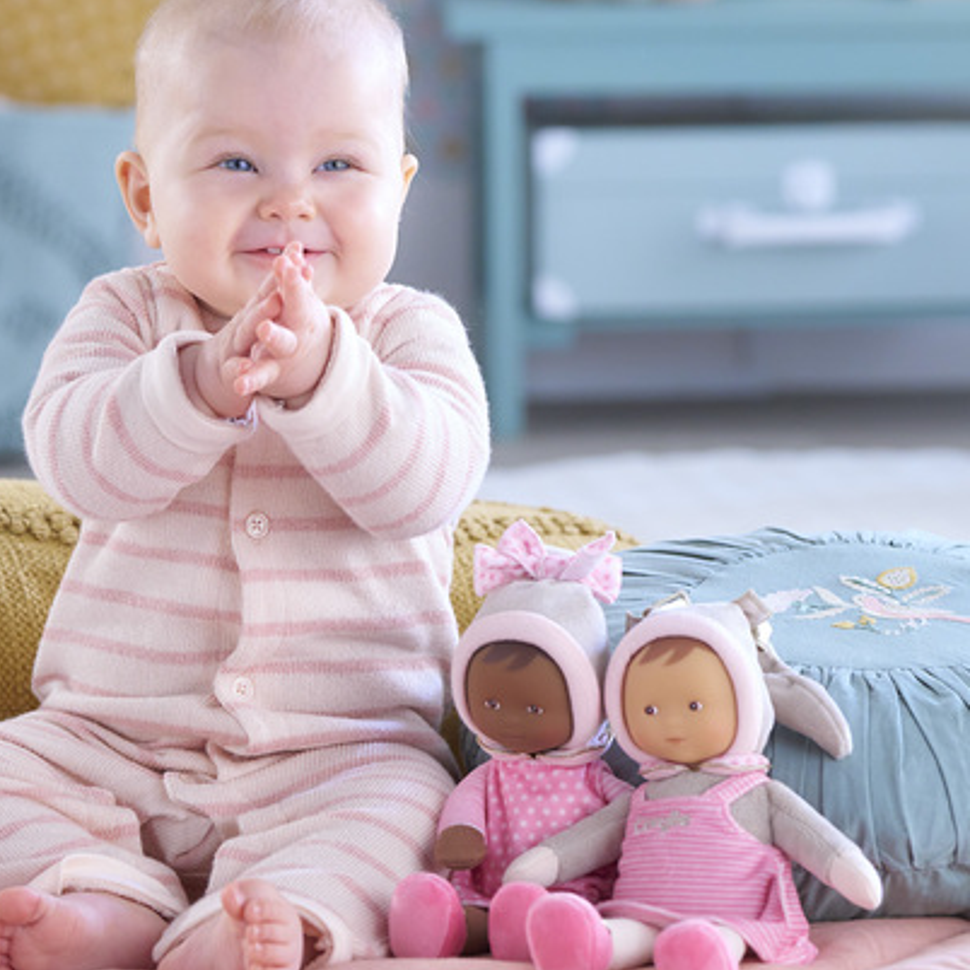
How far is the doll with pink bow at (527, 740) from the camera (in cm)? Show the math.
Edge pixels: (610, 532), (507, 959)
True span ≈ 18.9 cm
Span in the image = √((610 - 507)² + (959 - 532)²) = 439 px
Focal length ≈ 4390 px
Depth = focal length × true span / span in the image = 4390 × 18.9 / 439 = 189.0 cm
